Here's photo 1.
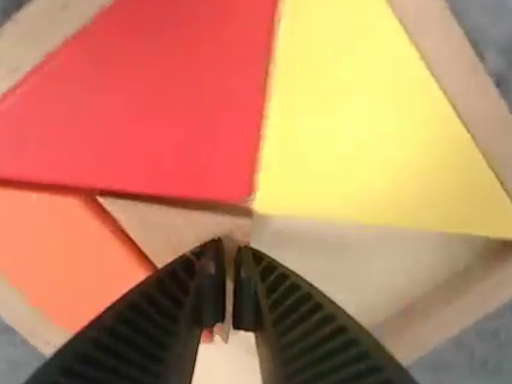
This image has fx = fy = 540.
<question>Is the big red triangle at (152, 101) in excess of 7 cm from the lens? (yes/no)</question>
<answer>yes</answer>
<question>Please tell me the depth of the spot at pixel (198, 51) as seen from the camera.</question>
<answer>10.8 cm</answer>
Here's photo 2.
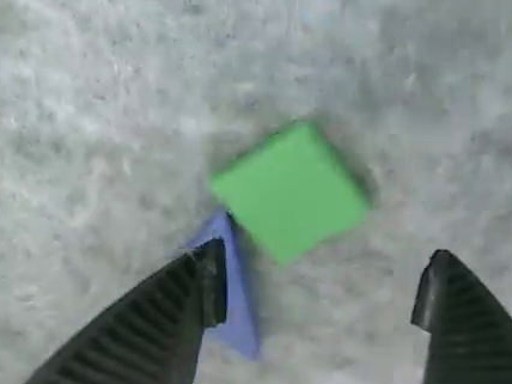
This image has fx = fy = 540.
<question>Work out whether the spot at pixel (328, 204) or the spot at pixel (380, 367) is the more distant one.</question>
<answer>the spot at pixel (380, 367)</answer>
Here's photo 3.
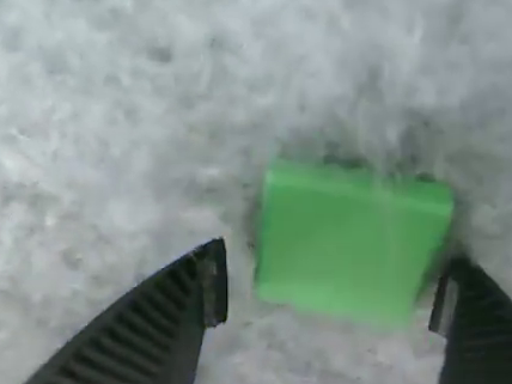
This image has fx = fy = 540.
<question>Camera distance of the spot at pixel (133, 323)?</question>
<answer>9.8 cm</answer>
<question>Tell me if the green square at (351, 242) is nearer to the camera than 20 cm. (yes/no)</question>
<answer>yes</answer>
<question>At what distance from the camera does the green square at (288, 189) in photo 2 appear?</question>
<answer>16.2 cm</answer>
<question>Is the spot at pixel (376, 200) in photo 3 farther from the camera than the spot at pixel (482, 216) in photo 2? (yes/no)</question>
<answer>no</answer>
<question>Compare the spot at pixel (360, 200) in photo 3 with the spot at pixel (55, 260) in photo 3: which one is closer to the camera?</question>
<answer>the spot at pixel (360, 200) in photo 3</answer>
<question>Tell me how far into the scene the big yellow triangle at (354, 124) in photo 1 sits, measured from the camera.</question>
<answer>11.7 cm</answer>
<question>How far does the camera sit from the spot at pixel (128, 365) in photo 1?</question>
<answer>9.1 cm</answer>
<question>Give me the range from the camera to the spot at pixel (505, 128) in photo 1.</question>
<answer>12.2 cm</answer>
